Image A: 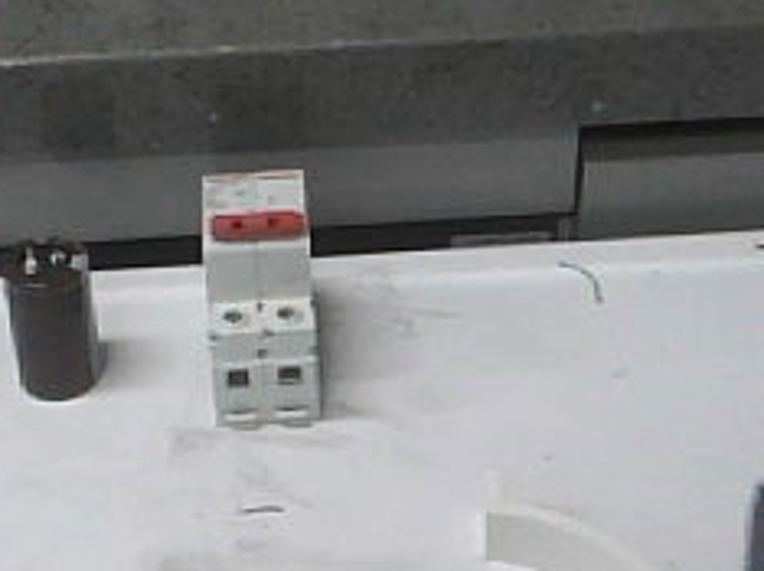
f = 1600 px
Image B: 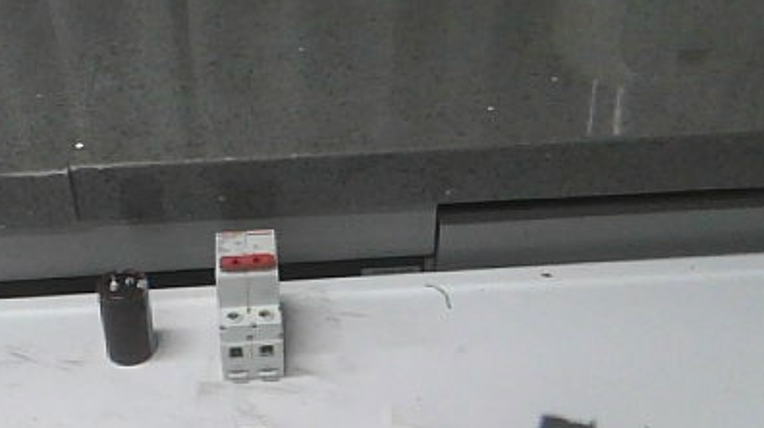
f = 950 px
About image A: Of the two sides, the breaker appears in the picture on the left.
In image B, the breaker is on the left.
